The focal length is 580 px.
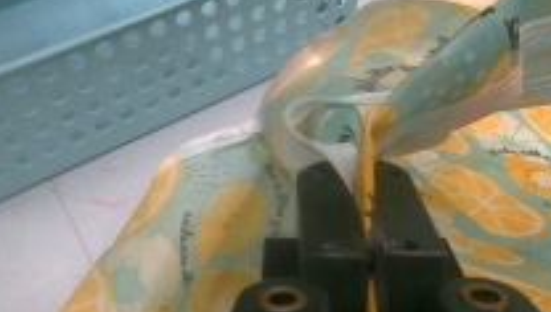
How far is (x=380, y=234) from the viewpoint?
0.085 m

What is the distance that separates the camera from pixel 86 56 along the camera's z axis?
0.287m

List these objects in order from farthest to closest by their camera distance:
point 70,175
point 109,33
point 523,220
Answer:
point 70,175 → point 109,33 → point 523,220

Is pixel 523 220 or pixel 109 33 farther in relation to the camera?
pixel 109 33

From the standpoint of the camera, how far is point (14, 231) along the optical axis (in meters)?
0.309

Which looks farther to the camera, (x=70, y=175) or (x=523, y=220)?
(x=70, y=175)

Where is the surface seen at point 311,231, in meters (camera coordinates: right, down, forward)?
(0.006, 0.012, 0.087)

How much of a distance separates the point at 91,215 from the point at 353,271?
25.7 centimetres

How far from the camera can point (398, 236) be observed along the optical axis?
0.271 feet

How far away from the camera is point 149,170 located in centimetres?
33.0

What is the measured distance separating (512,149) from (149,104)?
0.198 meters

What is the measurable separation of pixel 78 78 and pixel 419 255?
25.2 centimetres

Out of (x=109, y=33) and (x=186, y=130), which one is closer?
(x=109, y=33)

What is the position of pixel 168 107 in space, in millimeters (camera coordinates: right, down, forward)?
(-62, -28, 338)

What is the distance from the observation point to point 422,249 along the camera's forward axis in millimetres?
79

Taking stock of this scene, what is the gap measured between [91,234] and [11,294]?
0.155 ft

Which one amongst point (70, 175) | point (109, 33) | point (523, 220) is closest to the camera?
point (523, 220)

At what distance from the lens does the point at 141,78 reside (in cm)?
31.4

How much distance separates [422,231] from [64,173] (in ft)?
0.942

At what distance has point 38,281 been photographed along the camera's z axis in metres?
0.286

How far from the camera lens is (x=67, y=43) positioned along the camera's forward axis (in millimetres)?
280

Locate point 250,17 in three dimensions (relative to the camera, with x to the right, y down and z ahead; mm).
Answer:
(-14, -78, 327)

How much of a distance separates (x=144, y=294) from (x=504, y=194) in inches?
6.37
